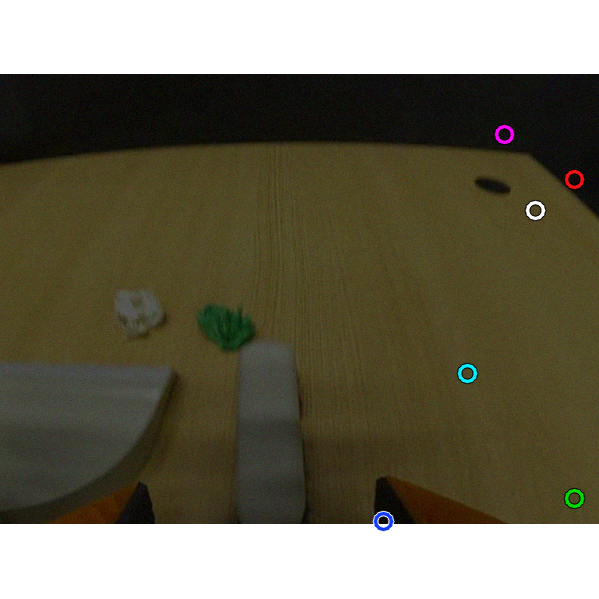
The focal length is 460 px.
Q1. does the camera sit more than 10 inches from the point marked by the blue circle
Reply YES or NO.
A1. NO

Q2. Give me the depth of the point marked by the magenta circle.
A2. Judging by eye, the point marked by the magenta circle is 19.6 inches from the camera.

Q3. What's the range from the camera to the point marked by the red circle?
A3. The camera sees the point marked by the red circle at a depth of 21.4 inches.

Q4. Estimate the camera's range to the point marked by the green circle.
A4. Judging by eye, the point marked by the green circle is 7.3 inches from the camera.

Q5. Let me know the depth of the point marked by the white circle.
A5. The point marked by the white circle lies at roughly 16.1 inches from the camera.

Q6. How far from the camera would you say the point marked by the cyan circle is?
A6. Seen from the camera, the point marked by the cyan circle lies at a depth of 10.0 inches.

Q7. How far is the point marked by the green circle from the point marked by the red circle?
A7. Straight-line distance, the point marked by the green circle to the point marked by the red circle: 21.3 inches.

